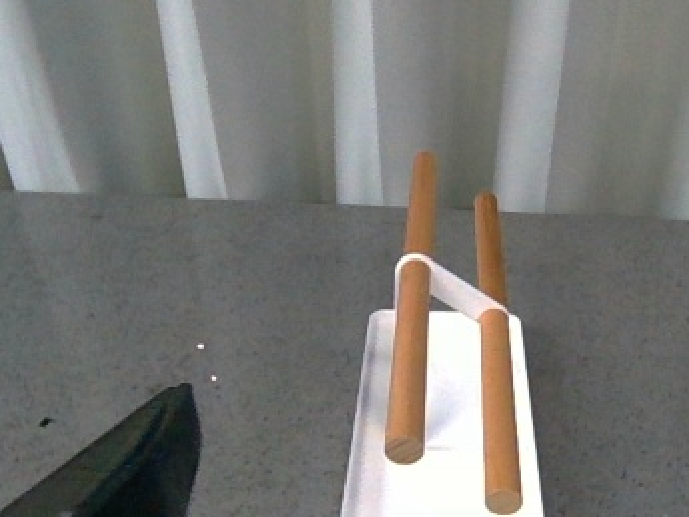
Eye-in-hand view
Depth of point (x=1, y=437) from the viewer? I need it in mm. -> 505
What's the range from the camera to point (x=51, y=69)? I need it in mm. -> 707
Can you tell how far point (x=123, y=57) is from the camera? I need it in mm. -> 740
How much distance separates the camera from point (x=183, y=499)? I need it in mm. -> 99
how far apart point (x=123, y=57) and point (x=183, y=499)
I need it in mm. -> 696
delta depth point (x=655, y=339) vs point (x=273, y=487)? I need it in mm. -> 97
Please estimate how far point (x=1, y=437) lies from point (x=655, y=339). I need it in mm. -> 434
